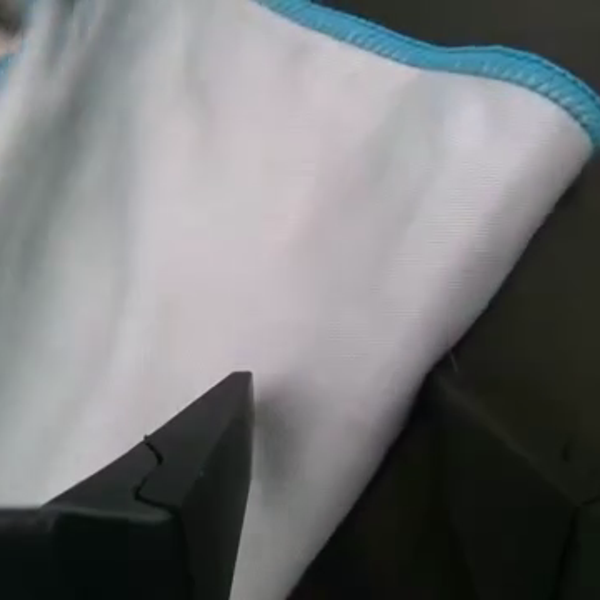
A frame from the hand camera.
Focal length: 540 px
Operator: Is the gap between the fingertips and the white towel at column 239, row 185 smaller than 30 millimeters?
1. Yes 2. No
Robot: 2.
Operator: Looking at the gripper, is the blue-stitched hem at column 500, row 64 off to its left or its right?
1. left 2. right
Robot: 2.
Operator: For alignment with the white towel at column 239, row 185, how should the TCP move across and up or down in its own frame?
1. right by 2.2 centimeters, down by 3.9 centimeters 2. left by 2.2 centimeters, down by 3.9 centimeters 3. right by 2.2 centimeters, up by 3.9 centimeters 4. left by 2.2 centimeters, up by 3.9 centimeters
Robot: 4.
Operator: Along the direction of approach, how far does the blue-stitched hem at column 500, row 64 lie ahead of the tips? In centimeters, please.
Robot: 1.7 centimeters
